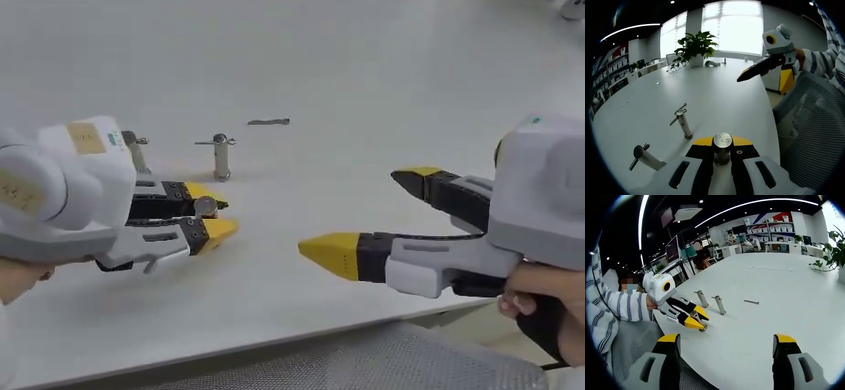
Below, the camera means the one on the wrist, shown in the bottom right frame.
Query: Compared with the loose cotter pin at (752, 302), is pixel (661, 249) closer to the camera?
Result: no
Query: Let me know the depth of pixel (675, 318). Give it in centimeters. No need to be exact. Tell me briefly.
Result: The distance between the lens and pixel (675, 318) is 19 cm.
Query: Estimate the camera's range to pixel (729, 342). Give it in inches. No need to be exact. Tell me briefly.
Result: Relative to the camera, pixel (729, 342) sits at a depth of 7 in.
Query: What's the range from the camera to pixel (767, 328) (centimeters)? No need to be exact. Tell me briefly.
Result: The distance from the camera to pixel (767, 328) is 17 cm.
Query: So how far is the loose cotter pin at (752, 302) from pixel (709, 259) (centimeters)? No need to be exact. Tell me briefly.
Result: Between the loose cotter pin at (752, 302) and pixel (709, 259), the distance is 238 cm.
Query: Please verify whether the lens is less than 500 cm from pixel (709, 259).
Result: yes
